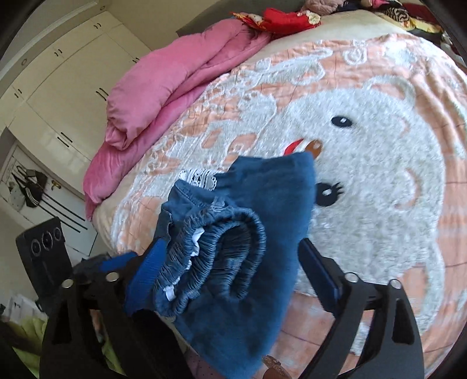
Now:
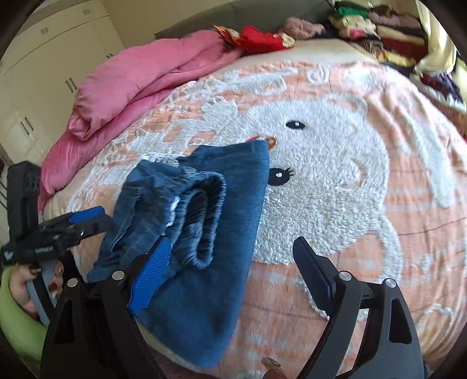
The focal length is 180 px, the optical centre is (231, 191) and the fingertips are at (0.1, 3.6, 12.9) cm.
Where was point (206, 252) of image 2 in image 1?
[241, 287]
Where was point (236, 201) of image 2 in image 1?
[278, 228]
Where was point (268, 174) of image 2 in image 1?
[315, 192]
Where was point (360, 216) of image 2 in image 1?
[410, 245]
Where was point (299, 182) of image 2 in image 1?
[348, 202]
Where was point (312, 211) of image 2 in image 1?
[360, 239]
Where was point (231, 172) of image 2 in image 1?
[272, 193]
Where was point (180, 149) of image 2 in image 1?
[220, 157]
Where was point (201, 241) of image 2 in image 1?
[236, 277]
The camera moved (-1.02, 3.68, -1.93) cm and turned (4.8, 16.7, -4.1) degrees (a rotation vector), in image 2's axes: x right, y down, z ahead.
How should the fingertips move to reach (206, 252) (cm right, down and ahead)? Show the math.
Match in image 1: (241, 287)
Lens distortion: too large to triangulate
Depth by eye ≈ 14.2 cm
Right of the camera ≈ -2.1 cm
Down from the camera ≈ 5.0 cm
From the fingertips = (right, down, depth) - fingertips = (-2.1, 5.0, 14.2) - (0.1, 3.6, 12.9) = (-2.2, 1.4, 1.3) cm
Between the fingers? maybe
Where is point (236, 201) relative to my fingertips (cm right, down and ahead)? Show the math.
Match in image 1: (278, 228)
Lens distortion: small
With the camera's turn undone = (278, 228) rotated by (-4.8, -16.7, 4.1) degrees = (222, 244)
Shift in y = 244 - 201 = 43 px
Pixels from centre = 244 - 191 = 53 px
Depth = (focal length · move down - pixels from centre · move ahead) / shift = (180 · 3.68 - 53 · (-1.93)) / 43 = (662.4 - (-102.29)) / 43 = 764.69 / 43 = 17.8 cm
Right of the camera = (x - centre x) · depth / focal length = (236 - 231) · 17.8 / 180 = 0.5 cm
Down from the camera = (y - centre y) · depth / focal length = (201 - 191) · 17.8 / 180 = 1.0 cm
From the fingertips = (right, down, depth) - fingertips = (0.5, 1.0, 17.8) - (0.1, 3.6, 12.9) = (0.4, -2.6, 4.9) cm
Between the fingers? no
